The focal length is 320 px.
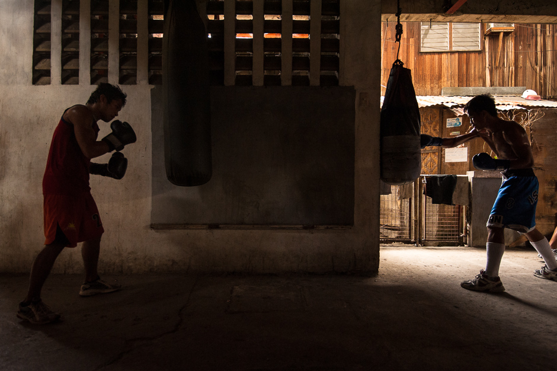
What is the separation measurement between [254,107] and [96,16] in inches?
77.9

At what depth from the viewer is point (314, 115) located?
10.7ft

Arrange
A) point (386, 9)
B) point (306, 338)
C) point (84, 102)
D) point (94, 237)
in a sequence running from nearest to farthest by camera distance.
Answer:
point (306, 338), point (94, 237), point (84, 102), point (386, 9)

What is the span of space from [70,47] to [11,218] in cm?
186

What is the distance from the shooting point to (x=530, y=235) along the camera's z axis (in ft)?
10.2

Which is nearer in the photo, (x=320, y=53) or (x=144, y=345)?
(x=144, y=345)

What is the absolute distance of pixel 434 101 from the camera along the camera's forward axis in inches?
301

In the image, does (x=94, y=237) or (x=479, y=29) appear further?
(x=479, y=29)

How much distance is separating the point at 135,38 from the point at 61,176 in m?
1.76

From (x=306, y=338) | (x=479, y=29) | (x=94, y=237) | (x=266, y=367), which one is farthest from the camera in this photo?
(x=479, y=29)

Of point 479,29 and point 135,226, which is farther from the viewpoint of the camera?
point 479,29

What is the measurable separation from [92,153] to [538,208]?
257 inches

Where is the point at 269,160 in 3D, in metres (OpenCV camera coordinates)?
(-0.09, -0.25, 3.26)

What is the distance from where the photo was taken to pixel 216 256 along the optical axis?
326 centimetres

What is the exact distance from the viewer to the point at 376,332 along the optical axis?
6.59 feet

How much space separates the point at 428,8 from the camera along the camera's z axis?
399 cm

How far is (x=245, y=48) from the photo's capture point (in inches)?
129

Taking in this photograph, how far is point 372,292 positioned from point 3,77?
13.8ft

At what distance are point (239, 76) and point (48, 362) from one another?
109 inches

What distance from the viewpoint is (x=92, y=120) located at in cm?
243

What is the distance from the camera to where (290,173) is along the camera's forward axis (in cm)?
326

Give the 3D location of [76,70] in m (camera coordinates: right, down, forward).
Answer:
(-2.12, -1.21, 3.33)

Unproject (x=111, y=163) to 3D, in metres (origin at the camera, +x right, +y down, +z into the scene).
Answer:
(-1.34, -0.18, 2.54)
